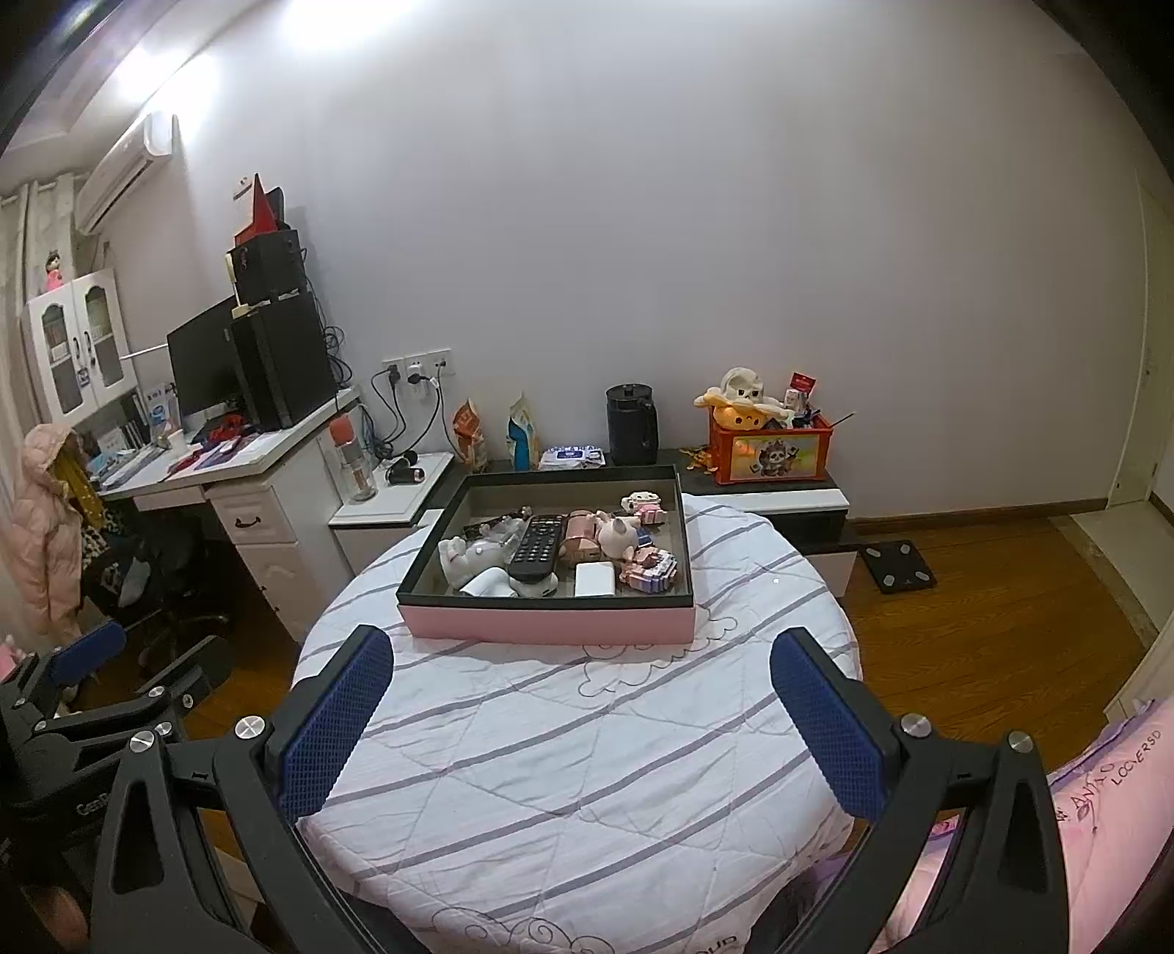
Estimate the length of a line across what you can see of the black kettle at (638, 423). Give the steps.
Physical span ≈ 13.7 cm
Endpoints: (608, 425), (656, 423)
Span in pixels = sqrt((656 - 608)^2 + (425 - 423)^2) = 48 px
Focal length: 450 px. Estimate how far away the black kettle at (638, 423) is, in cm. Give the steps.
Depth = focal length * physical span / span in pixels = 450 * 13.7 / 48 = 128.4 cm
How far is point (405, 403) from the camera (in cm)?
139.5
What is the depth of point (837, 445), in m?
1.335
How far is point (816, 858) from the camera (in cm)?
20.6
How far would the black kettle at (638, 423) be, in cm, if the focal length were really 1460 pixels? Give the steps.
Depth = focal length * physical span / span in pixels = 1460 * 13.7 / 48 = 416.7 cm
